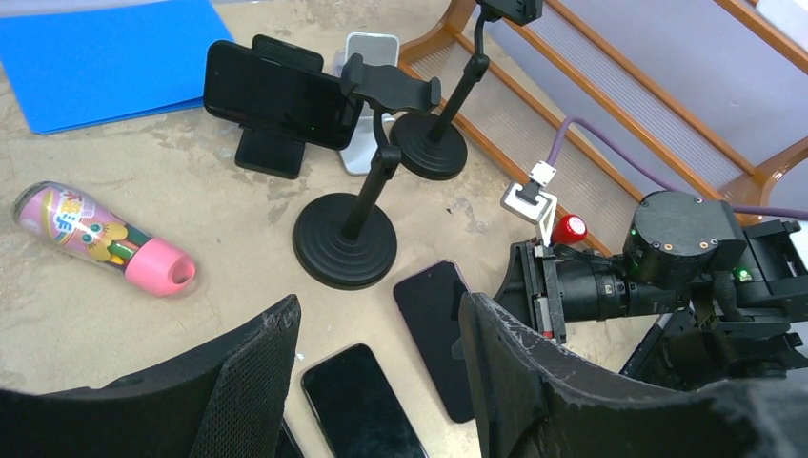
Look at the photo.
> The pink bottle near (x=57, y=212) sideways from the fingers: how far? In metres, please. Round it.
Left by 0.26 metres.
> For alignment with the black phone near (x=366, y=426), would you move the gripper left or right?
Left.
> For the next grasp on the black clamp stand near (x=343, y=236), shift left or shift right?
Left.
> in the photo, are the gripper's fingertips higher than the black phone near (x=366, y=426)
Yes.
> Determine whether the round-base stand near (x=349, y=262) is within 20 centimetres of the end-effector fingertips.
No.
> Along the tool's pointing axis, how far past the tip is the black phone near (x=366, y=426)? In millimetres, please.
Roughly 33 millimetres.
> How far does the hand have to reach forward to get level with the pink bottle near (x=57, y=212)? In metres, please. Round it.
Roughly 0.14 metres.
